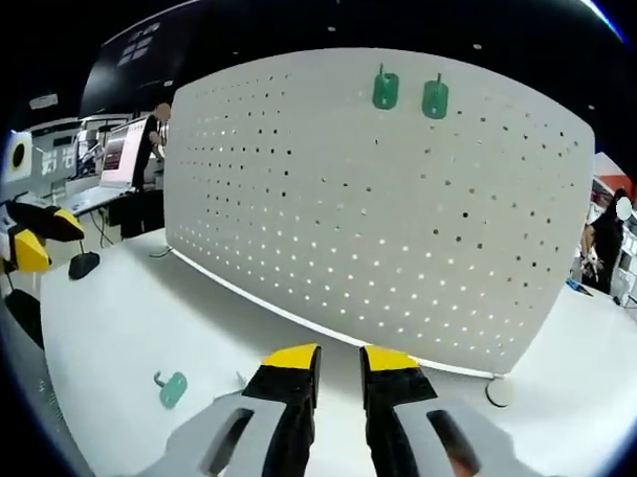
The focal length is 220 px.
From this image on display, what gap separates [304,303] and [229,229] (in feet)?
0.524

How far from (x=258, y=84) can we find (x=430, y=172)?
0.250 metres

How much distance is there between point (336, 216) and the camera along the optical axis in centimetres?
24.3

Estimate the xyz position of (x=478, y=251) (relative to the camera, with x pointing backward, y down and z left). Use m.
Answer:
(-0.184, 0.013, -0.163)

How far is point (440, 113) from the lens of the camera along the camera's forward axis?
16.8cm

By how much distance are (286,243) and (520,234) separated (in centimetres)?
27.8

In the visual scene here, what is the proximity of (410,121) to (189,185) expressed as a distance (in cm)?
37.2

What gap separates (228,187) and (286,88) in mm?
163

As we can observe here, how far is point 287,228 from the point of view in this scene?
27.6 cm

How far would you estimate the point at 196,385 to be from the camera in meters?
0.173

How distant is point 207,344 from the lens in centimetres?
23.4

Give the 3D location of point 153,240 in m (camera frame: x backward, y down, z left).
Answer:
(-0.476, 0.002, 0.447)

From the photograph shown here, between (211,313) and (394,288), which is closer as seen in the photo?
(394,288)

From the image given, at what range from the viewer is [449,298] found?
0.685 ft

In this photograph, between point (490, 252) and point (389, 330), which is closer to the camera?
point (490, 252)

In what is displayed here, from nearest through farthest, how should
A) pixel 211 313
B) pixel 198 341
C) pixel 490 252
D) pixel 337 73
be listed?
pixel 490 252 → pixel 337 73 → pixel 198 341 → pixel 211 313

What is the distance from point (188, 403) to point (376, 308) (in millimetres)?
245

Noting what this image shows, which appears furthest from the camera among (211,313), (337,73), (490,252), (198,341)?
(211,313)

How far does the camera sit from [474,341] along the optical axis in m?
0.204

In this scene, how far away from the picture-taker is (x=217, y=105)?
283mm

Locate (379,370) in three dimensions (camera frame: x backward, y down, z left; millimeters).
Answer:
(-75, 53, -24)

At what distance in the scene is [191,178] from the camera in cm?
34.6
